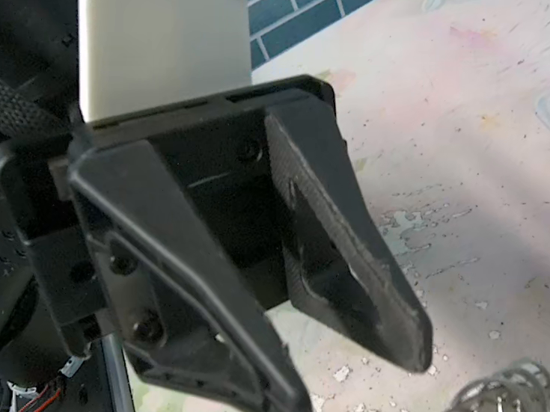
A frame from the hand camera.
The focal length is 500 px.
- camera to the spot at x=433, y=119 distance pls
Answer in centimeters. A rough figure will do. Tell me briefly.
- Roughly 47 cm.
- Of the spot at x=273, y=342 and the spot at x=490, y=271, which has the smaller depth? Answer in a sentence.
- The spot at x=273, y=342 is closer to the camera.
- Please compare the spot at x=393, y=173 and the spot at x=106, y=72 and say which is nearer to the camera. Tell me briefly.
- Going with the spot at x=106, y=72.
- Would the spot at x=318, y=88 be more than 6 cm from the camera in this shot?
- Yep
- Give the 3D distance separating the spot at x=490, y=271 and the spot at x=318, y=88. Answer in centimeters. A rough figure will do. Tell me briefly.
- Best guess: 25 cm.
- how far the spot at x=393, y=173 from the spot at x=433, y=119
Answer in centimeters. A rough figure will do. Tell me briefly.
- Looks like 7 cm.
